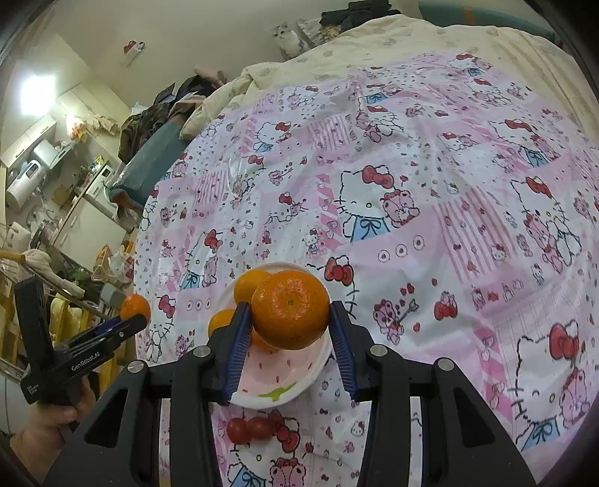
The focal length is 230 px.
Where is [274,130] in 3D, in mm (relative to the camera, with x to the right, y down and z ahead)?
(-42, -310, 545)

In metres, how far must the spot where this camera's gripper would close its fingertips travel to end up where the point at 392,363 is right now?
0.07

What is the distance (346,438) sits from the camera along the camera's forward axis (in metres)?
0.17

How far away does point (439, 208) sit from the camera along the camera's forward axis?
0.761 feet

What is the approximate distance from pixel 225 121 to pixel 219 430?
801mm

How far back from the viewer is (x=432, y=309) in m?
0.20

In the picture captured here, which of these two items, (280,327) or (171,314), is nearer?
(280,327)

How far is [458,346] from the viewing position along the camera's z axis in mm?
169

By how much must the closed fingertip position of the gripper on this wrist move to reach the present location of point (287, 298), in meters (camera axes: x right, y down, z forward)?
(-0.003, -0.013, -0.019)

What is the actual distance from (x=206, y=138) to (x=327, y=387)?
710 mm

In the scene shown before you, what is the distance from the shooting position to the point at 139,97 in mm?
1100

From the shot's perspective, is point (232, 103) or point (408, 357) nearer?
point (408, 357)

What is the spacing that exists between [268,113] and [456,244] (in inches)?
23.16

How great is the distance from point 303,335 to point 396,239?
0.20m

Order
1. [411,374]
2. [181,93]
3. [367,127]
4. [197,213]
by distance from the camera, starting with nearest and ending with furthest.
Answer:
[411,374] → [367,127] → [197,213] → [181,93]

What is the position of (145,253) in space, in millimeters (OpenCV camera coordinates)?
(-368, 10, 506)

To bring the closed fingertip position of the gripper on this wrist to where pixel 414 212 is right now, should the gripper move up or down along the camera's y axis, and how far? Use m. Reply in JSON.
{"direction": "up", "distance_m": 0.082}

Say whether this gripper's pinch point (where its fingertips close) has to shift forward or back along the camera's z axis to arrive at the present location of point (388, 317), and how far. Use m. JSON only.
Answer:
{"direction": "forward", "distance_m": 0.100}

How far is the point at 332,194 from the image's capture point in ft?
1.15

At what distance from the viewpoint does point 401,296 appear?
226 mm

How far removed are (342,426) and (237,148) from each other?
23.74 inches

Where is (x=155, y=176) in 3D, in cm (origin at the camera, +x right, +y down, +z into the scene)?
(-40.0, -21.6, 57.4)

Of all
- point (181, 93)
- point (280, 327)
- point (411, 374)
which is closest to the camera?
point (411, 374)

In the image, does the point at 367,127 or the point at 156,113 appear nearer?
the point at 367,127

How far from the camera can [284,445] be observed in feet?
0.63

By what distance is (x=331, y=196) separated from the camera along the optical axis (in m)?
0.35

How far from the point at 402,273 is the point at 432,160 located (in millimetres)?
162
